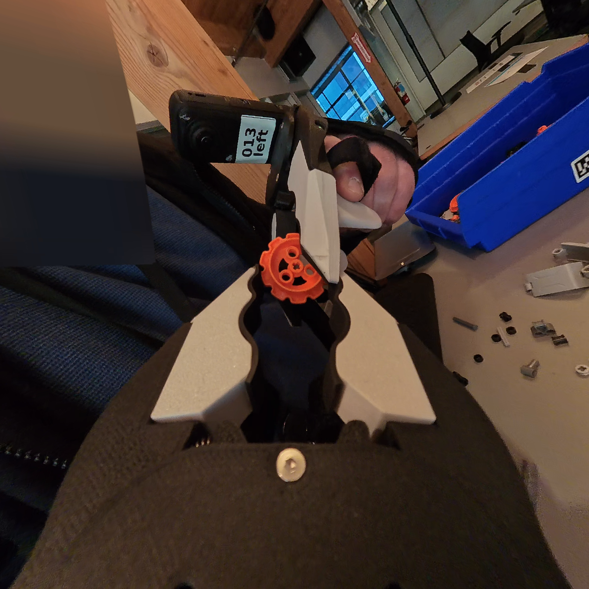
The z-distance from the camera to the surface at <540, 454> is 6.9 in.
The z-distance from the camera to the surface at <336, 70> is 193.2 in.
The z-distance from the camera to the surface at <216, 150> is 7.8 in.
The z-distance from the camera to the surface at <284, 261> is 5.4 in.
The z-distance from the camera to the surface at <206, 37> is 23.5 in.
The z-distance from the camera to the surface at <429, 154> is 62.2 in.
